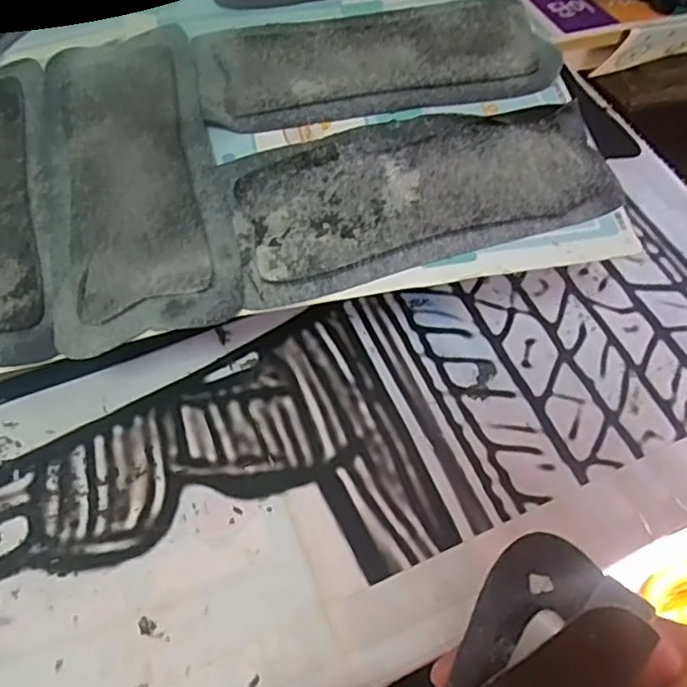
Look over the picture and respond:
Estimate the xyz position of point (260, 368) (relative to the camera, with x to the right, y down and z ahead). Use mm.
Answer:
(-48, 14, 362)

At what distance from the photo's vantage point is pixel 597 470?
1.145ft

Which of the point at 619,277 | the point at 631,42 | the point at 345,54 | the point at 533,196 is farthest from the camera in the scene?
the point at 631,42

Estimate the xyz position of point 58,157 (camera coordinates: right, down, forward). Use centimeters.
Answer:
(-17.2, -11.2, 37.3)

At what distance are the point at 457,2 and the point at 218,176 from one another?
229 mm

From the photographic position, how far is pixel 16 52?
1.413 feet

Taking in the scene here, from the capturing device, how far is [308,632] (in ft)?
0.940

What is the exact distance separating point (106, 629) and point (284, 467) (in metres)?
0.108

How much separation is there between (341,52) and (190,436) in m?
0.259

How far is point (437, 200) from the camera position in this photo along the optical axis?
338 millimetres

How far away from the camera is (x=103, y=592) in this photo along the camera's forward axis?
0.943 ft

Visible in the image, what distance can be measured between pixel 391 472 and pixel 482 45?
0.283 metres

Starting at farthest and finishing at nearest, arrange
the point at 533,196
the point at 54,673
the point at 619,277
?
1. the point at 619,277
2. the point at 533,196
3. the point at 54,673

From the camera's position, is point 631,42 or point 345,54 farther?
point 631,42

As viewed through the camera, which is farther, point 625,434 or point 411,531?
point 625,434

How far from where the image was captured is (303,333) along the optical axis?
0.379 meters

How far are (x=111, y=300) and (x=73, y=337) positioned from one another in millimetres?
25

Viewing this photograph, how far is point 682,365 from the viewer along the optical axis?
1.309ft

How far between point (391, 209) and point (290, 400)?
0.120m

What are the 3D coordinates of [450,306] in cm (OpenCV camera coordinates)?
(7.0, -2.4, 40.3)

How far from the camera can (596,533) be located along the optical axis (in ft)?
1.085

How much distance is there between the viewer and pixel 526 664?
0.176m
